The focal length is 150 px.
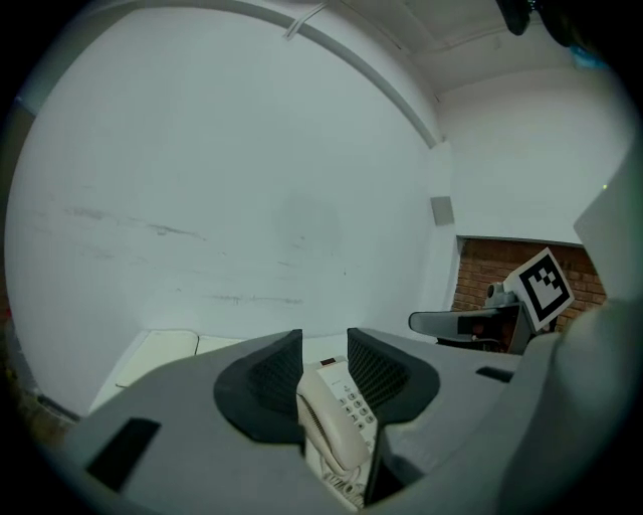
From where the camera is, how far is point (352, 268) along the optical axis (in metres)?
0.612

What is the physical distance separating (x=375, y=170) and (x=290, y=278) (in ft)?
2.016

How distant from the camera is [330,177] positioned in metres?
0.523

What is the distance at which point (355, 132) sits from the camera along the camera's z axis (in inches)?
22.21

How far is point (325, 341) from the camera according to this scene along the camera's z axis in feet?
1.729

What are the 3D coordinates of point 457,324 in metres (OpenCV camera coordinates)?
(0.135, 0.067, 0.114)

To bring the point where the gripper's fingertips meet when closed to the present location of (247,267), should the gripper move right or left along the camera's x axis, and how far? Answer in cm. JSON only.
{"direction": "left", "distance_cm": 22.5}

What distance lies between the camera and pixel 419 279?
94.2 cm

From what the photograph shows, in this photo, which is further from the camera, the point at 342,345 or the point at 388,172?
the point at 388,172

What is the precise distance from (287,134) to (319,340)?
0.745 metres

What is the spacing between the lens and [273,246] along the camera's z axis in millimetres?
448

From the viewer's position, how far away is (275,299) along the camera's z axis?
0.463 m

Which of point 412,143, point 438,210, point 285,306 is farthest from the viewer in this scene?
point 438,210

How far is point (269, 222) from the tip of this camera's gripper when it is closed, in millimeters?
396

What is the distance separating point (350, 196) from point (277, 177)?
28.9cm

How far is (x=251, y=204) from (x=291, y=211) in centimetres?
12.4

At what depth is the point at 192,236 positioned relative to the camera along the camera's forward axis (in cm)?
33.0

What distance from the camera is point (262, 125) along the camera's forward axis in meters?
0.380

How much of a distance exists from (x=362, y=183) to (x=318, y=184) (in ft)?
0.714

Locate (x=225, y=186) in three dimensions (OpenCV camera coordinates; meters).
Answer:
(-0.270, -0.196, 0.359)

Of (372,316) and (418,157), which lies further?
(418,157)

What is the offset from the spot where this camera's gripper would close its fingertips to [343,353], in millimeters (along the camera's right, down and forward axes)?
(62, 276, 353)

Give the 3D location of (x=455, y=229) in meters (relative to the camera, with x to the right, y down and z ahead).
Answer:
(1.027, -0.208, 0.943)

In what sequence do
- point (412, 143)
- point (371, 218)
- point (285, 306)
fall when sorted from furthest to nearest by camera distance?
point (412, 143) → point (371, 218) → point (285, 306)

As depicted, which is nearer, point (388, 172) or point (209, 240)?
point (209, 240)

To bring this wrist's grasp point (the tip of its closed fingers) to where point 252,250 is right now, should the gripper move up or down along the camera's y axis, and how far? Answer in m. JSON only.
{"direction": "up", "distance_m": 0.070}

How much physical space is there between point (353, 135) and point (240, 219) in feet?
1.939
